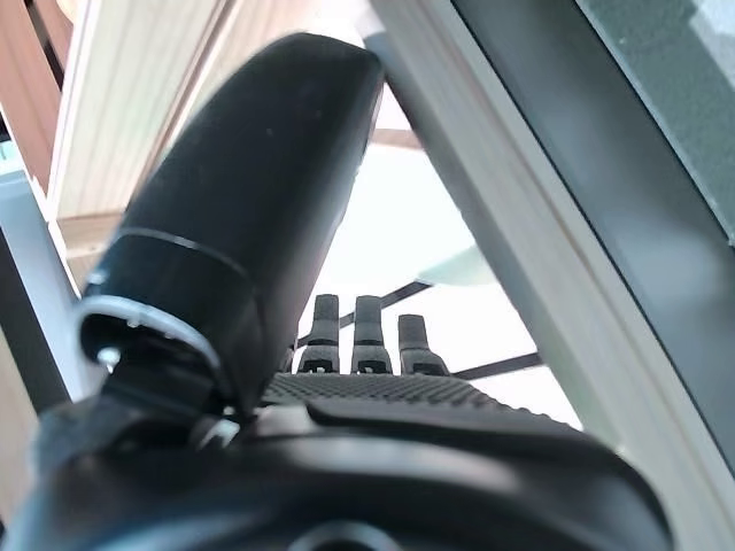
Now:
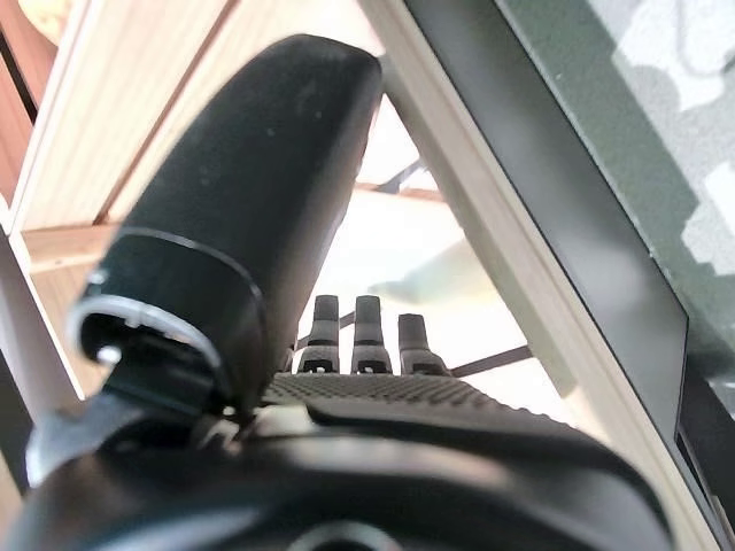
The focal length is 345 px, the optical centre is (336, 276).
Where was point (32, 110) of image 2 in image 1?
hidden
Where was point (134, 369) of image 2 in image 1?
on the gripper
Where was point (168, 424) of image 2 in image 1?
on the gripper
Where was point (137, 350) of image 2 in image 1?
on the gripper
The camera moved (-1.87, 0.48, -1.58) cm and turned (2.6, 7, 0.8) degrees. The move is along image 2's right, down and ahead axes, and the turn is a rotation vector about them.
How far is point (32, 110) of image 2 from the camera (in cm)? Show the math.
Same point in image 1: hidden, so can't triangulate
Estimated depth ≈ 37.2 cm
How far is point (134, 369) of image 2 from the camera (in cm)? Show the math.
Same point in image 1: it moves with the camera, so can't triangulate
Estimated depth ≈ 5.0 cm
